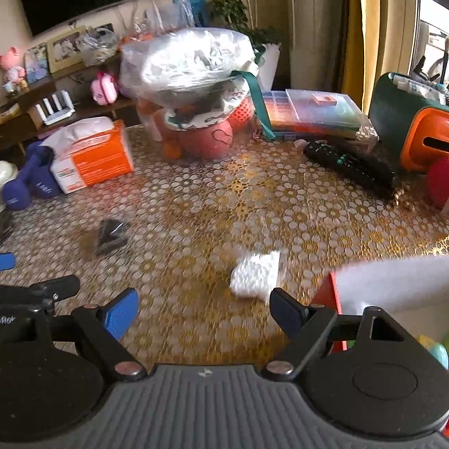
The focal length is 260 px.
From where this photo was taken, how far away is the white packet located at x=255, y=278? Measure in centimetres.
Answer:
25.3 centimetres
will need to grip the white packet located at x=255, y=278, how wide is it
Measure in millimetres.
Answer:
48 millimetres
